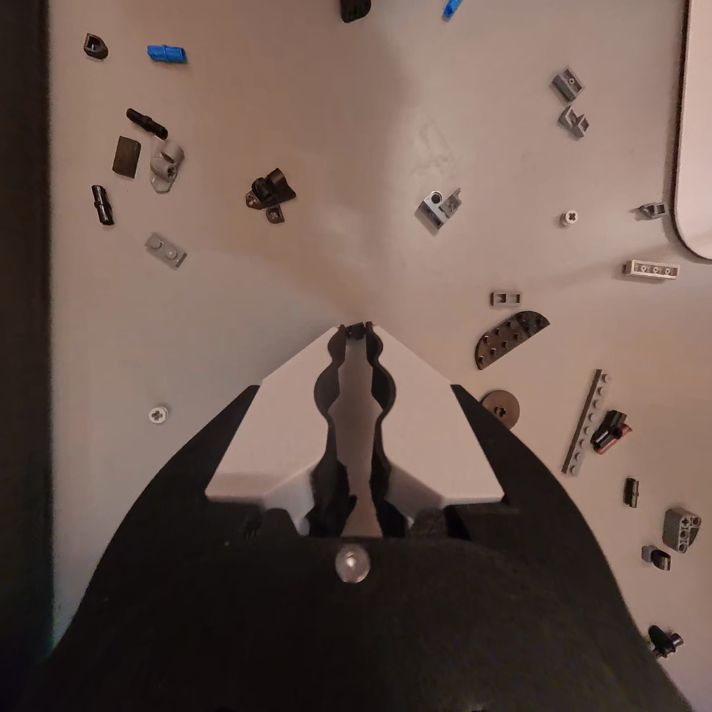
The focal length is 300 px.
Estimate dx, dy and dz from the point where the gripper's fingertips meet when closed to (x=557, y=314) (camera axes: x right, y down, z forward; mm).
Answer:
(115, -9, 19)

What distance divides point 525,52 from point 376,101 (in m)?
0.089

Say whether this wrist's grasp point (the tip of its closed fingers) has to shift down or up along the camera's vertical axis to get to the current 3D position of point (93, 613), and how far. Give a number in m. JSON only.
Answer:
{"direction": "down", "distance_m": 0.055}

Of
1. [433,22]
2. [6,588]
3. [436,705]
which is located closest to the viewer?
[436,705]

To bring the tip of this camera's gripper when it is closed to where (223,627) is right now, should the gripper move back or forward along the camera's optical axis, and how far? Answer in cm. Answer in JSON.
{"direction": "back", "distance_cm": 11.0}

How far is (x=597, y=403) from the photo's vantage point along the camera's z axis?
17.1cm

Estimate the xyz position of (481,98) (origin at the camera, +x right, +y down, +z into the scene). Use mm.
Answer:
(67, -138, 160)

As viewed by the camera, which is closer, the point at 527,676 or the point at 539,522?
the point at 527,676

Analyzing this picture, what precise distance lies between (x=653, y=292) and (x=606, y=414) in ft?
0.258

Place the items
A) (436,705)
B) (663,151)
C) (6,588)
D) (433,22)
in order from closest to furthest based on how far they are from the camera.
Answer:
(436,705)
(6,588)
(433,22)
(663,151)

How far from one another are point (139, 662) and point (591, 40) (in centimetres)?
29.8

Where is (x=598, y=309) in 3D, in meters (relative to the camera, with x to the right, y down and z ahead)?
(0.142, -0.027, 0.175)

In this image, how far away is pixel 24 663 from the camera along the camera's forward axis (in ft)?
0.427

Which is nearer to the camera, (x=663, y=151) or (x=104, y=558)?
(x=104, y=558)

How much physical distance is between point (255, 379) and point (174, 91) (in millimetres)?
141

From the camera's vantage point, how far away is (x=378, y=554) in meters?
0.051

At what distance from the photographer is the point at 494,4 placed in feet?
0.521

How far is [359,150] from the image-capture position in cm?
15.4

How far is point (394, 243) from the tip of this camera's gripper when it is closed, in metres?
0.049

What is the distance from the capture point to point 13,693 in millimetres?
127

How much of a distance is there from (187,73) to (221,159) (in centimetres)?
4.1

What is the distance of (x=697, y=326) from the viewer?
18.4 centimetres

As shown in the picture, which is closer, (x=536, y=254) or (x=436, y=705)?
(x=436, y=705)

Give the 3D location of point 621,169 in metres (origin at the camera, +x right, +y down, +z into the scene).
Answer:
(0.153, -0.108, 0.173)

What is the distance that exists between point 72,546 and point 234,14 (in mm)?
265

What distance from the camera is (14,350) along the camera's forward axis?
0.125 m

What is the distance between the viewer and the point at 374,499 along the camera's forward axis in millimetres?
161
